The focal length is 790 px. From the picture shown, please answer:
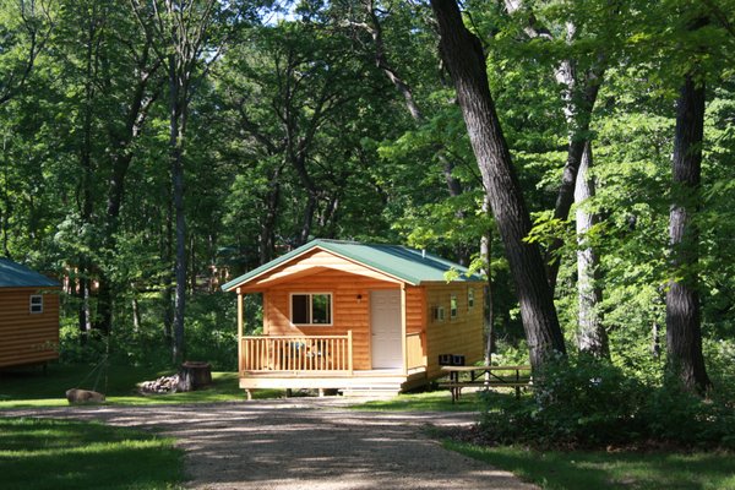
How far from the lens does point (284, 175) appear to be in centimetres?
3177

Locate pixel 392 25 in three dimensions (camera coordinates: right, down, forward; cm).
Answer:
(85, -744, 2673)

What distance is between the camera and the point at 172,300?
34.5m

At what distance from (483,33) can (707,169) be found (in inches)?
231

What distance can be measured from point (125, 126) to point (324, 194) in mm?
8447

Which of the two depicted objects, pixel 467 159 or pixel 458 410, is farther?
pixel 467 159

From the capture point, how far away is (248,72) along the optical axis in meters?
29.9

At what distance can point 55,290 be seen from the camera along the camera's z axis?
26.0 m

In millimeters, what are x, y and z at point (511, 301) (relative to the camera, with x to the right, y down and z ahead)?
(6275, 2483, 34438)

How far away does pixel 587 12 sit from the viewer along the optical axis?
9.95m

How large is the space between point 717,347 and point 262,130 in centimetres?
1964

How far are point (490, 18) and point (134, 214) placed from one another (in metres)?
23.5

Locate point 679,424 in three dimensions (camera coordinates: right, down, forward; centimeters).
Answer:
(336, 193, 851)

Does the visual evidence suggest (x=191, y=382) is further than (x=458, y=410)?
Yes

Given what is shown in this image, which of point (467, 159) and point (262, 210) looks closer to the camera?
point (467, 159)

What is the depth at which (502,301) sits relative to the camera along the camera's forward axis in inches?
1345

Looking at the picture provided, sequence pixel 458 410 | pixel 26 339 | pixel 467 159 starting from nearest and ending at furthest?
1. pixel 458 410
2. pixel 467 159
3. pixel 26 339

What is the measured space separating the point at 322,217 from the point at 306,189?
549cm

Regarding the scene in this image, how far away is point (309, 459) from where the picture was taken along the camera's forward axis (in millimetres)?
8273

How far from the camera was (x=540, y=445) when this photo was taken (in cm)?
880

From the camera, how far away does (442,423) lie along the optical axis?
11.5 m

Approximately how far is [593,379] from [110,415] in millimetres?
8286

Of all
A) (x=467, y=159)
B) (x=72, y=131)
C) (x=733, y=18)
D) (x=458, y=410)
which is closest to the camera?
(x=733, y=18)
